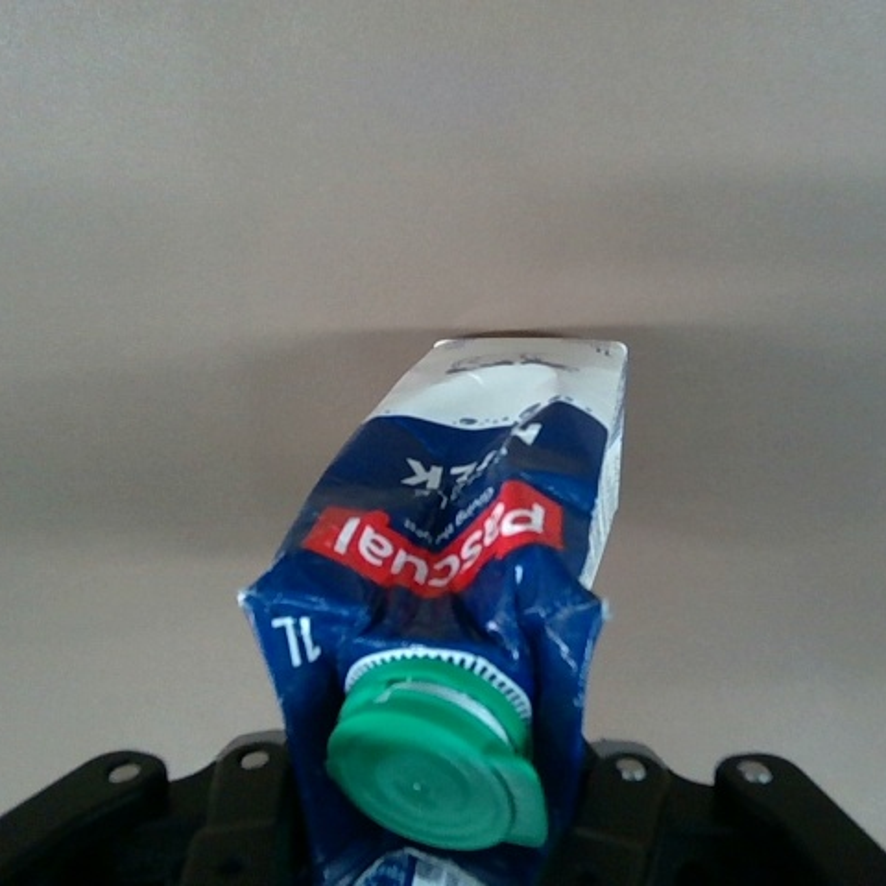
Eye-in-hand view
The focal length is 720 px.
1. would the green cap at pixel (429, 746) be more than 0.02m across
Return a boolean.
True
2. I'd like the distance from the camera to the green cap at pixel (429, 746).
Close to 10.1cm.
